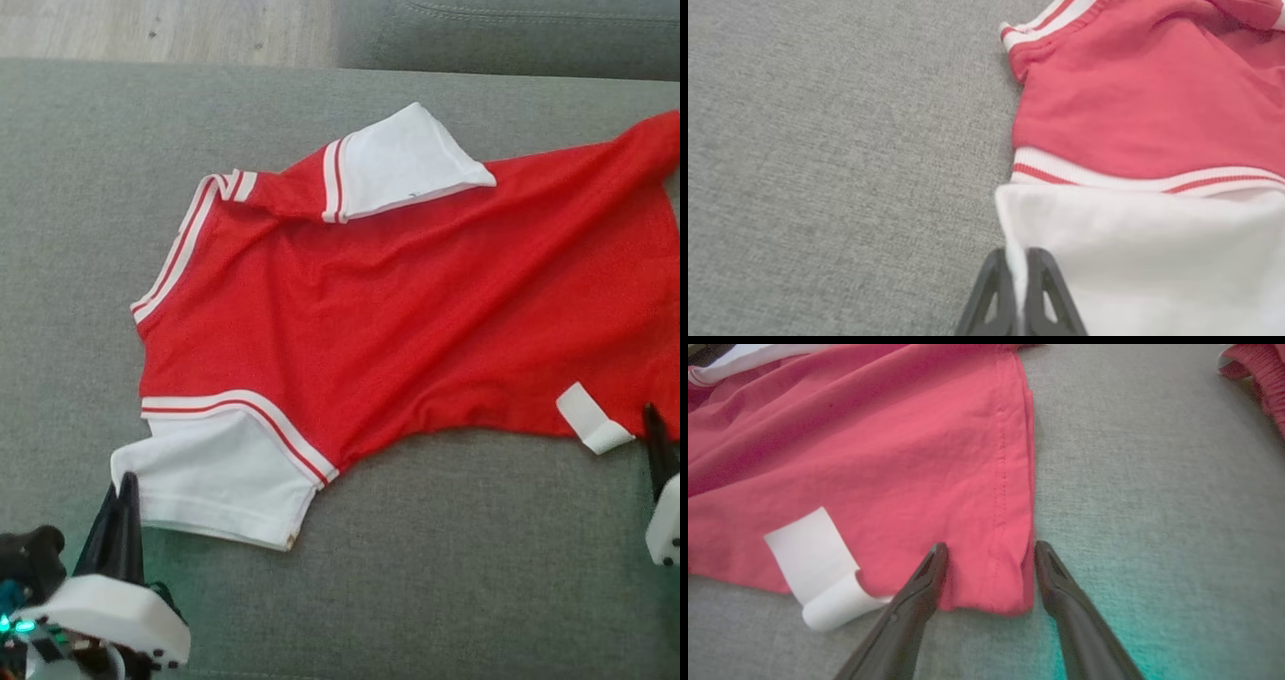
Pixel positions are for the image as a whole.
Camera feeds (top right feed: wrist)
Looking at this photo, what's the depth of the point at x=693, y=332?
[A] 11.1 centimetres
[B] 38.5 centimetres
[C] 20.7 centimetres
A
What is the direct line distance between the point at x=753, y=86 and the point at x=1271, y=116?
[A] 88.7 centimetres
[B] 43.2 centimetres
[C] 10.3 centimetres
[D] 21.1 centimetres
D
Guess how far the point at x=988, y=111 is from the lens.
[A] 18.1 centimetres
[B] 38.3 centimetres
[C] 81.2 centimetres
A
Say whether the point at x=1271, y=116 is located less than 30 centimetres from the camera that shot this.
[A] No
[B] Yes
B
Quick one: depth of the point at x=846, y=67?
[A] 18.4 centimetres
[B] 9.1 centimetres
A
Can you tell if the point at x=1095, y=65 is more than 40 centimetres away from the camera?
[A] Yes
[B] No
B
